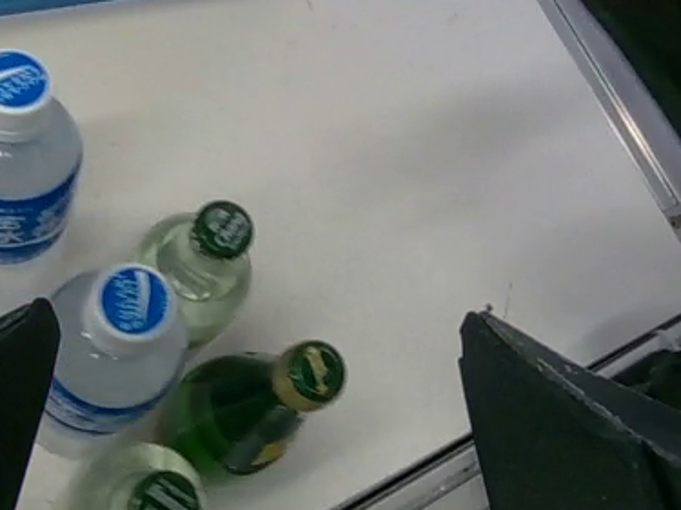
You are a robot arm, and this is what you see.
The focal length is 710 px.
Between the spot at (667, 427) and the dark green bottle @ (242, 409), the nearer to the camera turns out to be the spot at (667, 427).
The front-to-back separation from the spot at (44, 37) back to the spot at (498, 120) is 6 inches.
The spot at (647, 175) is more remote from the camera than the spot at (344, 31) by 4 inches.
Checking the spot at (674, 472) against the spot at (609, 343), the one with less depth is the spot at (674, 472).
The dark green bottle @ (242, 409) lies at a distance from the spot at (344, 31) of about 15 inches.
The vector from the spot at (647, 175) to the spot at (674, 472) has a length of 28 inches.
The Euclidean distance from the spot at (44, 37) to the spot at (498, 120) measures 15 inches.
